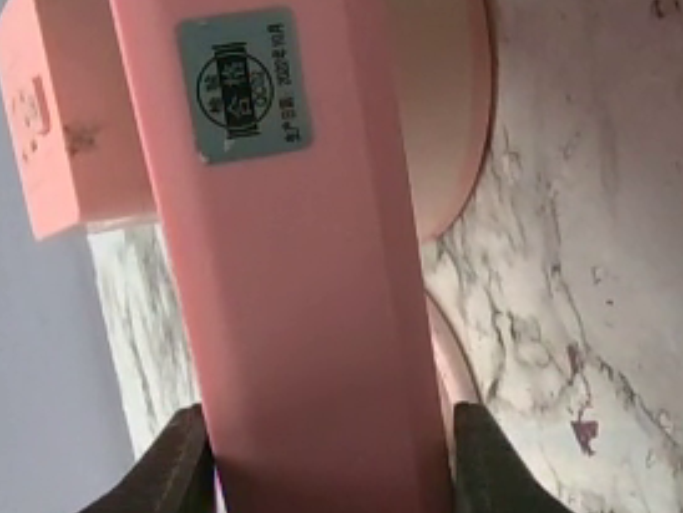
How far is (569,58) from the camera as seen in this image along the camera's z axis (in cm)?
19.9

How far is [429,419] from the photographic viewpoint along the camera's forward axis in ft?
0.413

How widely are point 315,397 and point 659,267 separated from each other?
0.298 ft

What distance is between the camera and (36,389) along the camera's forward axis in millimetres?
655

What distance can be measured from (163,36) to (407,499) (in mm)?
65

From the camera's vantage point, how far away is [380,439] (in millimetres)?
124

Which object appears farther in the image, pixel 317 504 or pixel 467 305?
pixel 467 305

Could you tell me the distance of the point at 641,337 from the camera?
0.631 feet

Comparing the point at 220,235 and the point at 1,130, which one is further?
the point at 1,130

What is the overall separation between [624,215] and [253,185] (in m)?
0.100

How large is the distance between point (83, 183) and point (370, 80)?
0.129 meters

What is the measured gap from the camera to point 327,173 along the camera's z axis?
11.7cm

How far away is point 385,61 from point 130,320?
495mm

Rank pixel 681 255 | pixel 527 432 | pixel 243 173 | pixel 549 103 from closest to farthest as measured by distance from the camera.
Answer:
pixel 243 173 < pixel 681 255 < pixel 549 103 < pixel 527 432

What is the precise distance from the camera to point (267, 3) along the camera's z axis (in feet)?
0.368

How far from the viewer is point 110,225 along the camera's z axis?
0.253 m

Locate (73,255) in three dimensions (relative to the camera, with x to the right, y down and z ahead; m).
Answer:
(-0.182, 0.000, 0.677)

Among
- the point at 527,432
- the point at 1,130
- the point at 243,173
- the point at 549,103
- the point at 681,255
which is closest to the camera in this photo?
the point at 243,173

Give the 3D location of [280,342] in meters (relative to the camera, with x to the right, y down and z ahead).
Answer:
(-0.007, 0.011, 0.120)

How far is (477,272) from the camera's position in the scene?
0.794ft

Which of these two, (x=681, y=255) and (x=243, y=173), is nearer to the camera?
(x=243, y=173)

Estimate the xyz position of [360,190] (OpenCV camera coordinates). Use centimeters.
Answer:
(0.2, -0.8, 11.8)

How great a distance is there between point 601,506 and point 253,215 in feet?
0.433
